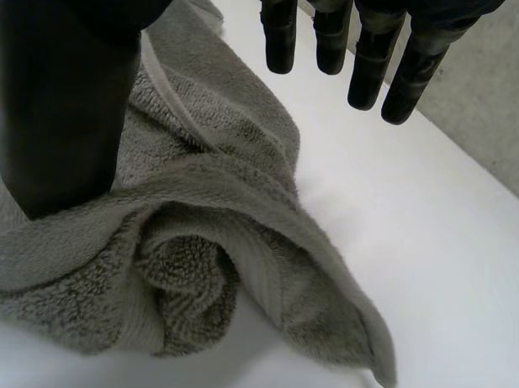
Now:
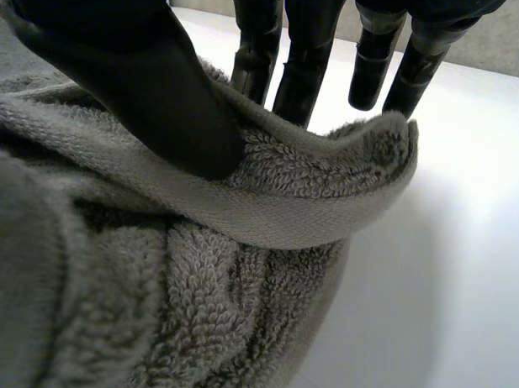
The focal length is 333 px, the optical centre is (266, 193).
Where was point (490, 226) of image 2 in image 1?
[322, 168]
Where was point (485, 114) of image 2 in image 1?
[366, 116]
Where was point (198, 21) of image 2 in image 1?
out of view
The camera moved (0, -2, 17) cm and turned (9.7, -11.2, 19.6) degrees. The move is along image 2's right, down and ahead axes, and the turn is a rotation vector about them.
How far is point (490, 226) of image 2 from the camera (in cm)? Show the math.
Same point in image 1: (322, 168)
Lens distortion: small
Corrected for the turn = (322, 168) rotated by (-9.7, 11.2, -19.6) degrees = (388, 194)
Shift in x = 388 − 490 = -102 px
Pixels from centre = 388 − 266 = 122 px
Depth = (focal length × move right − pixels from centre × move ahead) ÷ shift = (333 × 0 − 122 × 17) ÷ (-102) = (0 − 2074) ÷ (-102) = -2074 ÷ (-102) = 20.3 cm
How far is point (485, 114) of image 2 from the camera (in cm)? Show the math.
Same point in image 1: (366, 116)
Lens distortion: small
Corrected for the turn = (366, 116) rotated by (-9.7, 11.2, -19.6) degrees = (412, 128)
Shift in x = 412 − 485 = -73 px
Pixels from centre = 412 − 266 = 146 px
Depth = (focal length × move right − pixels from centre × move ahead) ÷ shift = (333 × 0 − 146 × 17) ÷ (-73) = (0 − 2482) ÷ (-73) = -2482 ÷ (-73) = 34.0 cm
